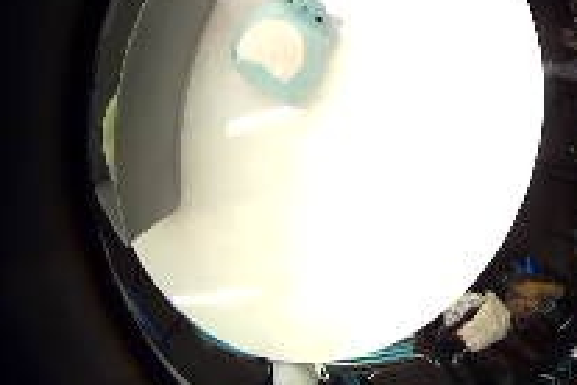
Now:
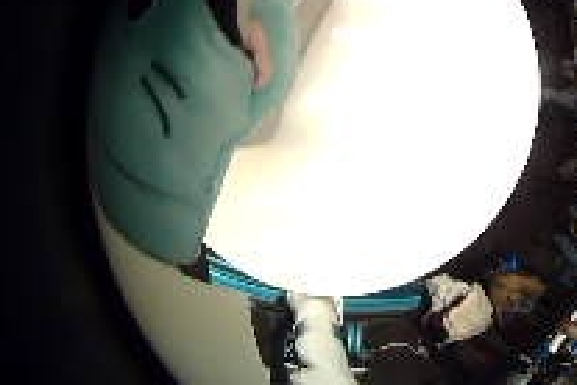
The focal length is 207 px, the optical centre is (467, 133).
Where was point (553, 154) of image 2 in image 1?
[562, 135]
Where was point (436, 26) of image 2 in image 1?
out of view
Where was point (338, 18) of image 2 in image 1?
[220, 23]
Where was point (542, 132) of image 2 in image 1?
[549, 112]
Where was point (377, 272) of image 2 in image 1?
[344, 343]
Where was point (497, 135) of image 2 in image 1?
[485, 147]
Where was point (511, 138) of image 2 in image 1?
[507, 146]
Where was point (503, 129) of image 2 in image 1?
[493, 136]
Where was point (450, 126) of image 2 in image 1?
[402, 150]
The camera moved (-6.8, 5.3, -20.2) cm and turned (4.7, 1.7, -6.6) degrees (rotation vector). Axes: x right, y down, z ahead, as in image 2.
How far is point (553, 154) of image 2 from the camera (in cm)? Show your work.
Same point in image 1: (562, 135)
Lens distortion: small
With the camera's turn undone = (562, 135) rotated by (-4.7, -1.7, 6.6) degrees = (553, 162)
Parallax in y = 162 - 154 = 8 px, too small to triangulate
Estimated depth ≈ 200.1 cm
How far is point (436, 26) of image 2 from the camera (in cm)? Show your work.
Same point in image 1: out of view, so can't triangulate
Estimated depth ≈ 46.9 cm
